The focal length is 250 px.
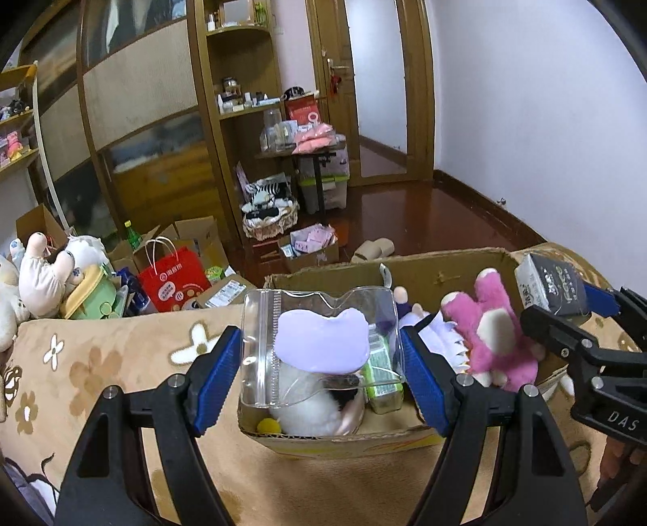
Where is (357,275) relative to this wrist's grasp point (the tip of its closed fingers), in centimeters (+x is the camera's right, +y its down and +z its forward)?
(3.4, -2.5, 9.3)

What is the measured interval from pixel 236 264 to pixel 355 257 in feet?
1.888

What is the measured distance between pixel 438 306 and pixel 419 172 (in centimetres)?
192.6

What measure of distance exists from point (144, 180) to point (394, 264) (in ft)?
4.497

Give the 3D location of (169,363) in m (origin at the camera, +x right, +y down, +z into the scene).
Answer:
(-0.199, 0.131, 0.268)

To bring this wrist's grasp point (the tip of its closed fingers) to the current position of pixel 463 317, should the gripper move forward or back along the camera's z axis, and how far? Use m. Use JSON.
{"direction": "forward", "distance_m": 0.053}

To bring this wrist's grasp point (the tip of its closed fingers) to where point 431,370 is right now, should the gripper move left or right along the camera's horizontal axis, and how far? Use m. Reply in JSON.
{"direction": "right", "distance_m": 0.040}

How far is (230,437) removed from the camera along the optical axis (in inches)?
7.69

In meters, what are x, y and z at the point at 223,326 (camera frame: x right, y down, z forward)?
(-0.129, 0.083, 0.311)

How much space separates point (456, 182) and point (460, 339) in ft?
6.221

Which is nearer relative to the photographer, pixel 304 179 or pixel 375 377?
pixel 375 377

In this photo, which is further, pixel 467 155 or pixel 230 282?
pixel 467 155

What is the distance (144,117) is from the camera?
0.790 meters

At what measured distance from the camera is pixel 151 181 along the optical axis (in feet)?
3.444

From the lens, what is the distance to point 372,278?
0.225 meters

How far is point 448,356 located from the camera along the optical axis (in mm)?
144

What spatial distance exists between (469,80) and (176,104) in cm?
174.5

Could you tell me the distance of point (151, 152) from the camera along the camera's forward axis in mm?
977

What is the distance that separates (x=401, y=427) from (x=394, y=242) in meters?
1.126

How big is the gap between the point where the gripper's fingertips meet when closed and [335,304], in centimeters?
2.5

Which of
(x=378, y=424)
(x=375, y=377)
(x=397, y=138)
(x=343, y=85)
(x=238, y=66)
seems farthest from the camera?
(x=397, y=138)

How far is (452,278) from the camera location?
0.227 metres

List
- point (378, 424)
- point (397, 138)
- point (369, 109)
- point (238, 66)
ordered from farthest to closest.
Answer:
point (397, 138) > point (369, 109) > point (238, 66) > point (378, 424)

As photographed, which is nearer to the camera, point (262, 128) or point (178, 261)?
point (178, 261)

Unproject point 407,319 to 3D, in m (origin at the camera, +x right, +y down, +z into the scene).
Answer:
(0.064, 0.040, 0.174)

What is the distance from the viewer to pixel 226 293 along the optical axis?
2.465ft

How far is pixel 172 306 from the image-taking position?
0.775 meters
